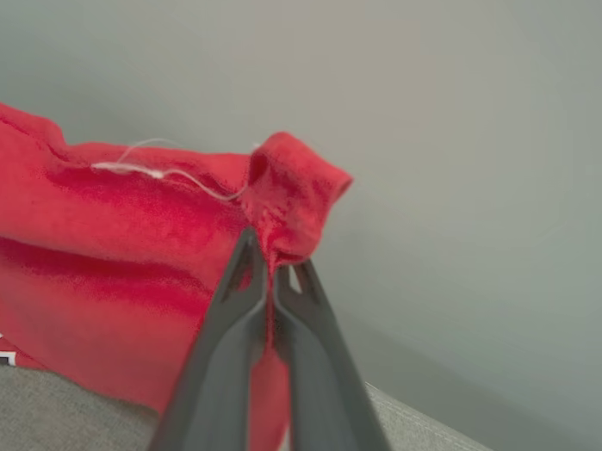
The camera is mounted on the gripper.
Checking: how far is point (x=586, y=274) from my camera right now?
33.3 cm
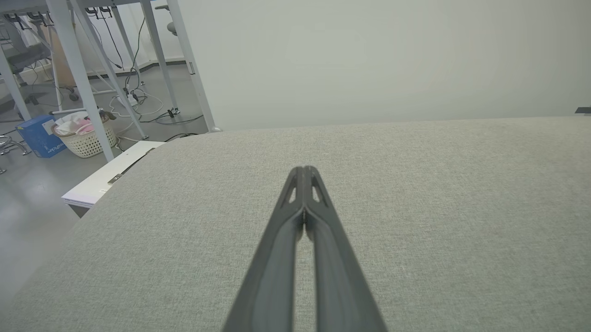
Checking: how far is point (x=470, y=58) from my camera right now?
57.2 cm
